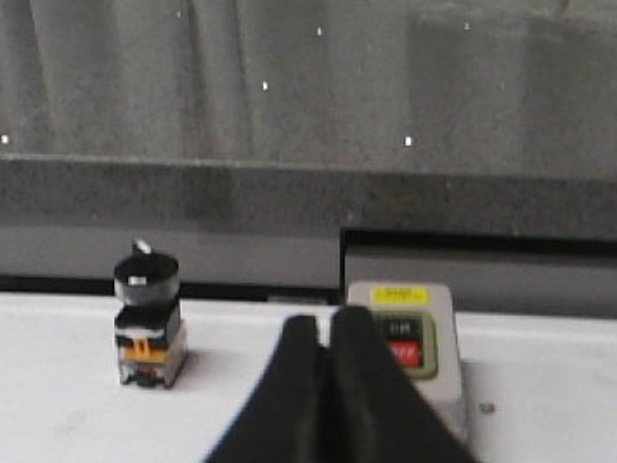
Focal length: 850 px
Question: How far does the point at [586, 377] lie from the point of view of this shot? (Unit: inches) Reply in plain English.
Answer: The distance from the camera to the point at [586, 377] is 18.9 inches.

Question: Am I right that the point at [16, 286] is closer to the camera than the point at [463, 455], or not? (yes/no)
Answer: No.

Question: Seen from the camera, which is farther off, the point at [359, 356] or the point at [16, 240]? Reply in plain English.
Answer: Of the point at [359, 356] and the point at [16, 240], the camera is farther from the point at [16, 240].

